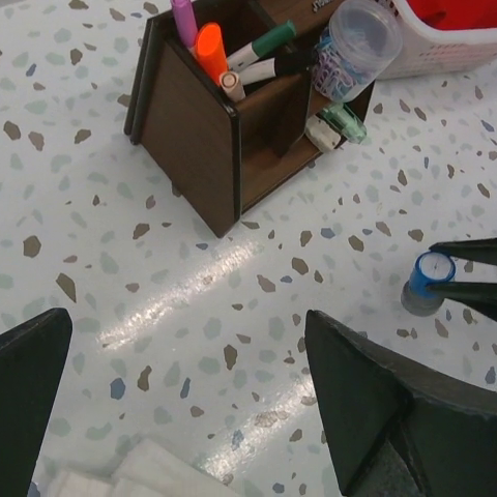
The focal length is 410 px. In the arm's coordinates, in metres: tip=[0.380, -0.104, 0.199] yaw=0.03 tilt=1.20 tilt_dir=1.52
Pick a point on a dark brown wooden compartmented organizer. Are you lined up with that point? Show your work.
Dark brown wooden compartmented organizer: at (226, 152)
Going straight down, the gripper lands at: (145, 362)
Gap right in the picture ≈ 0.040 m
Gap up in the picture ≈ 0.135 m
Picture right, in the arm's axes = (cos(yaw), sin(yaw)) = (cos(0.03), sin(0.03)) = (1.000, 0.030)
Picture up, in the arm's axes = (-sin(yaw), cos(yaw)) = (-0.030, 1.000)
Move = gap right · picture right + gap up · picture up = 0.040 · (1.000, 0.030) + 0.135 · (-0.030, 1.000) = (0.036, 0.136) m
New position = tip + move = (0.380, -0.104) + (0.036, 0.136) = (0.416, 0.032) m
Distance to move = √(0.036² + 0.136²) = 0.141 m
Lined up (within 0.02 m)? 0.141 ≥ 0.02, so no
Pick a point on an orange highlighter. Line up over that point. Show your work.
Orange highlighter: at (209, 51)
Going straight down, the gripper lands at: (145, 362)
Gap right in the picture ≈ 0.018 m
Gap up in the picture ≈ 0.178 m
Picture right, in the arm's axes = (cos(yaw), sin(yaw)) = (cos(0.03), sin(0.03)) = (1.000, 0.030)
Picture up, in the arm's axes = (-sin(yaw), cos(yaw)) = (-0.030, 1.000)
Move = gap right · picture right + gap up · picture up = 0.018 · (1.000, 0.030) + 0.178 · (-0.030, 1.000) = (0.013, 0.179) m
New position = tip + move = (0.380, -0.104) + (0.013, 0.179) = (0.393, 0.075) m
Distance to move = √(0.013² + 0.179²) = 0.179 m
Lined up before the move (within 0.02 m)? 0.179 ≥ 0.02, so no
